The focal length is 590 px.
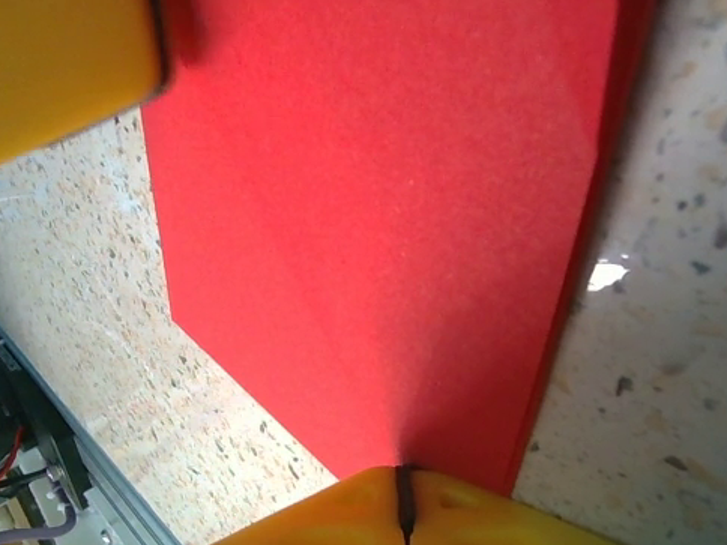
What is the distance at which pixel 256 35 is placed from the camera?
0.08 m

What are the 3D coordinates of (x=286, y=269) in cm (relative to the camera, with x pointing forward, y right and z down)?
(9.7, -1.2, 0.0)

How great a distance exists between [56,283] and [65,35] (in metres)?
0.19

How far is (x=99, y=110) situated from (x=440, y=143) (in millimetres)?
41

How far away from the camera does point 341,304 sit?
0.289 feet

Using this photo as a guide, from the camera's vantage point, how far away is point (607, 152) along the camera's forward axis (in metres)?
0.05

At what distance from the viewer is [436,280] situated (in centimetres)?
7.1

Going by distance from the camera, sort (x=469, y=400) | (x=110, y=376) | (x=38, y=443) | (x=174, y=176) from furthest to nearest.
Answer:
(x=38, y=443) > (x=110, y=376) > (x=174, y=176) > (x=469, y=400)

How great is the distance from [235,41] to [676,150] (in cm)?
6.2

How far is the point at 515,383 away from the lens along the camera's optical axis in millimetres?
67

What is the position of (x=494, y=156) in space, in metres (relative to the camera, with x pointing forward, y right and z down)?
(0.058, 0.013, -0.011)

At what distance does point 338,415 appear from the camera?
10.2cm

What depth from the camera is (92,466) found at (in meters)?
0.34

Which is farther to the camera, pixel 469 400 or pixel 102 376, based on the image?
pixel 102 376

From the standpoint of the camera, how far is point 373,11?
6.3 centimetres

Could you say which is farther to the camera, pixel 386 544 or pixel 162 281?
pixel 162 281

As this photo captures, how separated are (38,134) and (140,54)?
0.01m

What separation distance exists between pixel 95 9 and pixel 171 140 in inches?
1.71

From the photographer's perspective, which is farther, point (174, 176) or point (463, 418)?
point (174, 176)

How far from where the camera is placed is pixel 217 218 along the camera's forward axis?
109 millimetres

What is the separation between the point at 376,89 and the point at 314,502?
53 millimetres

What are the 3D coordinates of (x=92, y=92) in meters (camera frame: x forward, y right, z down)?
(0.071, -0.031, -0.021)

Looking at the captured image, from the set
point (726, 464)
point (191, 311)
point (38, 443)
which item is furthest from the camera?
point (38, 443)
